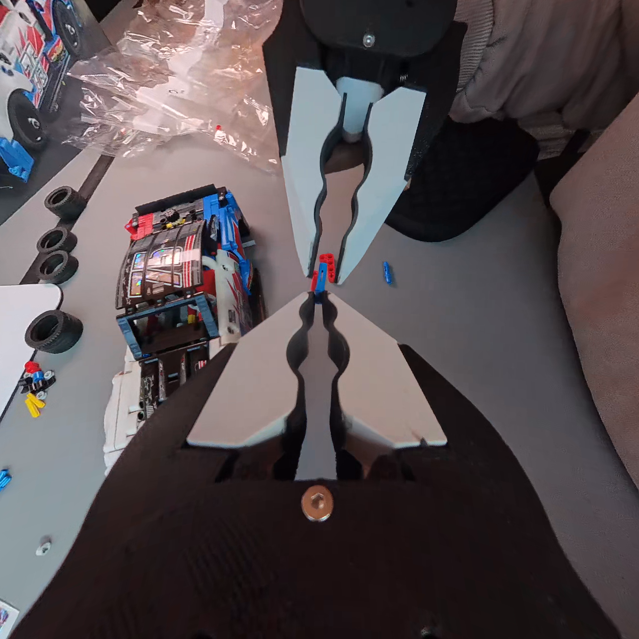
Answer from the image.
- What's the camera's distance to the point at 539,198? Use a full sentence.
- Seen from the camera, the point at 539,198 lies at a depth of 27.5 cm.
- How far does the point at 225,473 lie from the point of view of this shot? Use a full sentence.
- The point at 225,473 lies at roughly 5.9 cm from the camera.
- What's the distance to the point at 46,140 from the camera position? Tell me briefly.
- The point at 46,140 is at a depth of 41.3 cm.
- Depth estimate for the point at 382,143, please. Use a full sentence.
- The range from the camera to the point at 382,143 is 13.7 cm.
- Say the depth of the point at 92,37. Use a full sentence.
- Measured from the camera, the point at 92,37 is 42.2 cm away.
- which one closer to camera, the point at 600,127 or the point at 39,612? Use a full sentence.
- The point at 600,127 and the point at 39,612 differ in depth, and the closer of them is the point at 39,612.
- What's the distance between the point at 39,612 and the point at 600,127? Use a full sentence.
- The vector from the point at 39,612 to the point at 600,127 has a length of 46.6 cm.
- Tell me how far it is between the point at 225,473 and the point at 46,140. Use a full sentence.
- The vector from the point at 225,473 to the point at 46,140 has a length of 61.8 cm.
